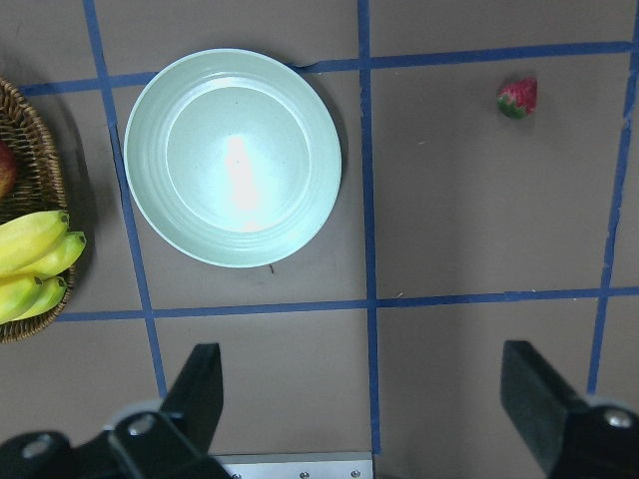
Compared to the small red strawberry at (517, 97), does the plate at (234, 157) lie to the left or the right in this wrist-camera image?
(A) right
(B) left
B
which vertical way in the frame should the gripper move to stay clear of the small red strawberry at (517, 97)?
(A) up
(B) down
B
